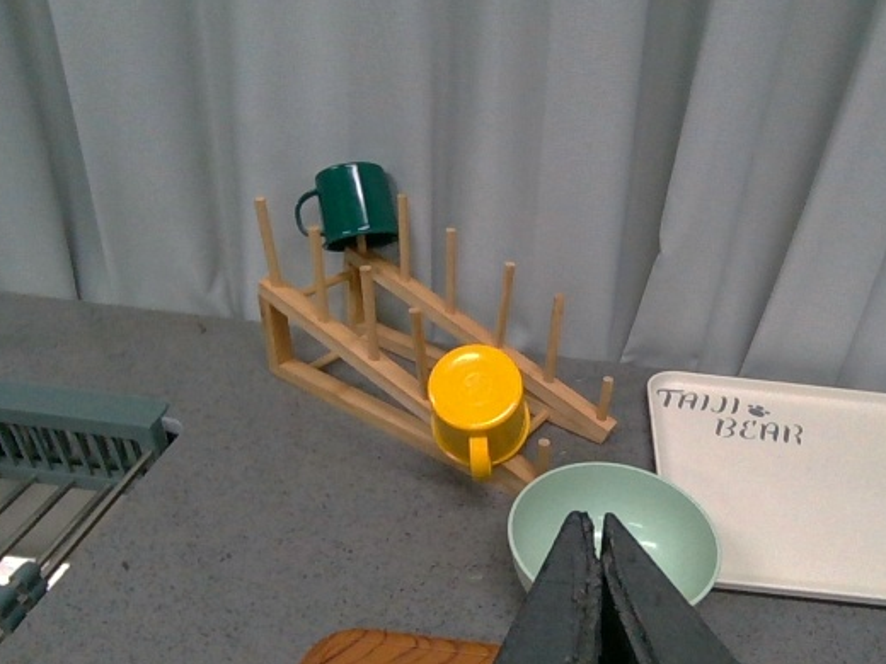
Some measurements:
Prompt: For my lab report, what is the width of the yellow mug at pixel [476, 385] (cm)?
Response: 6.5

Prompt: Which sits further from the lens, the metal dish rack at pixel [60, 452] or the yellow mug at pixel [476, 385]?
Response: metal dish rack

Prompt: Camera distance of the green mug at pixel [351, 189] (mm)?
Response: 632

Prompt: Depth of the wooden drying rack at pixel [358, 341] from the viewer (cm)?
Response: 57.9

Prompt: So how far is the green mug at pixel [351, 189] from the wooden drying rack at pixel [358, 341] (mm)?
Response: 157

